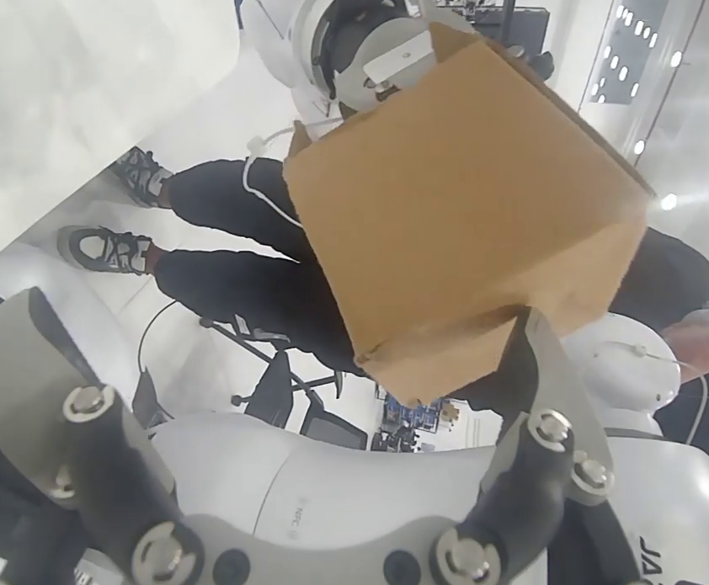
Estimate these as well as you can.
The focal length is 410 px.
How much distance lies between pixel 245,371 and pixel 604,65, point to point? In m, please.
6.754
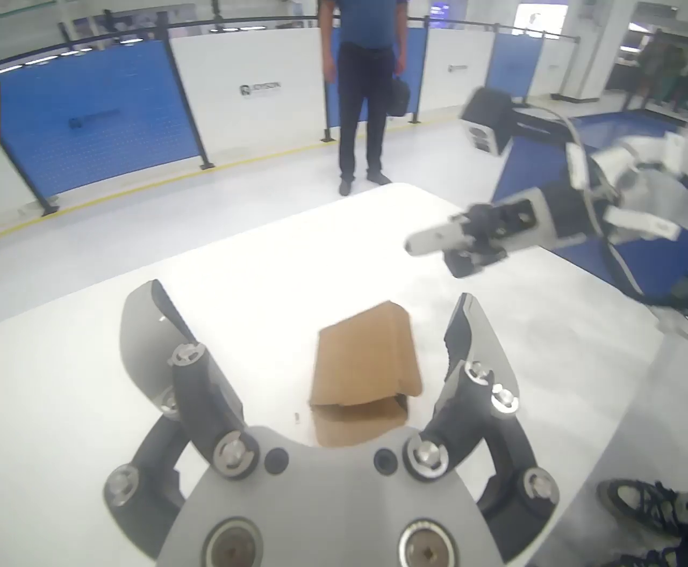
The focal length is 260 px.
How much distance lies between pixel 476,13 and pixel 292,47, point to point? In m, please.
2.794
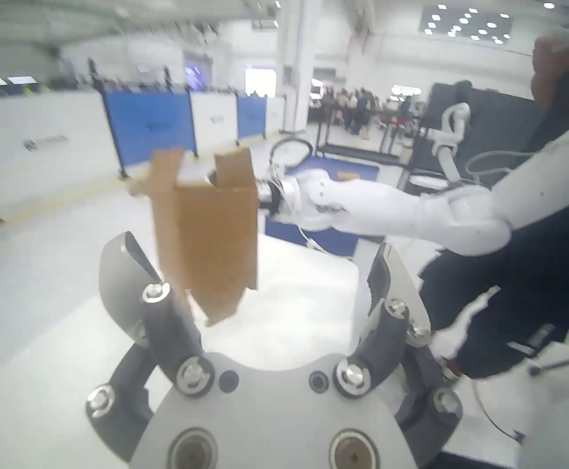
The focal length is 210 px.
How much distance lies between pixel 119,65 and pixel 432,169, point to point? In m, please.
6.473
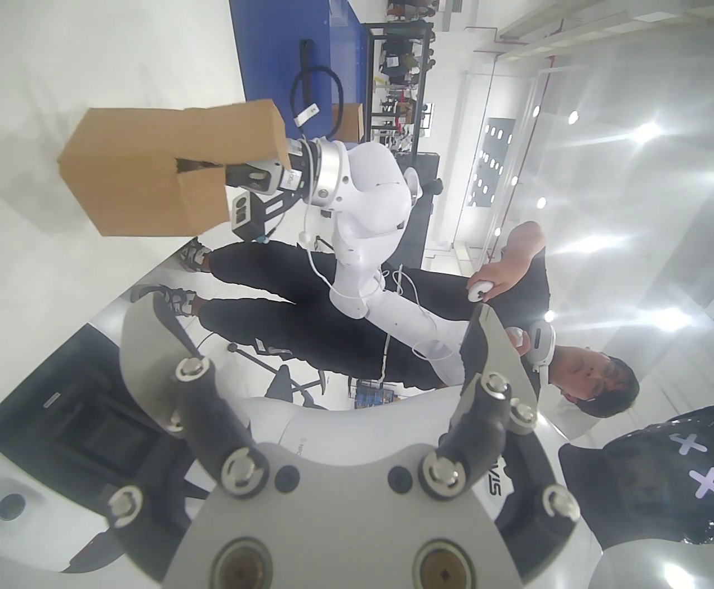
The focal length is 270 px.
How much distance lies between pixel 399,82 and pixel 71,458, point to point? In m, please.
5.893
